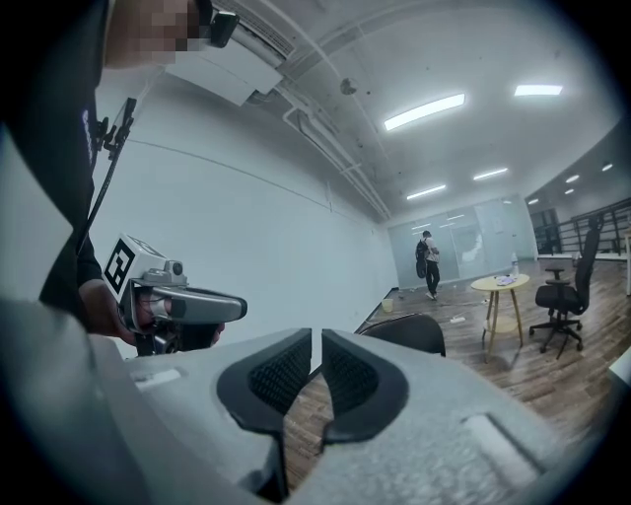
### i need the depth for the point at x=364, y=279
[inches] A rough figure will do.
Around 111 in.

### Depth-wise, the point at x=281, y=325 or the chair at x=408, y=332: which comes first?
The chair at x=408, y=332.

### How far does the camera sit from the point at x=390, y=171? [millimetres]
Around 3630 mm.

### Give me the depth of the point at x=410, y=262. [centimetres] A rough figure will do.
Around 456 cm.

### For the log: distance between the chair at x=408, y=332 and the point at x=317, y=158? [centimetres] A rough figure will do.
Around 272 cm.

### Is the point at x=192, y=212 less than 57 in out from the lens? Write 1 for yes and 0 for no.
1

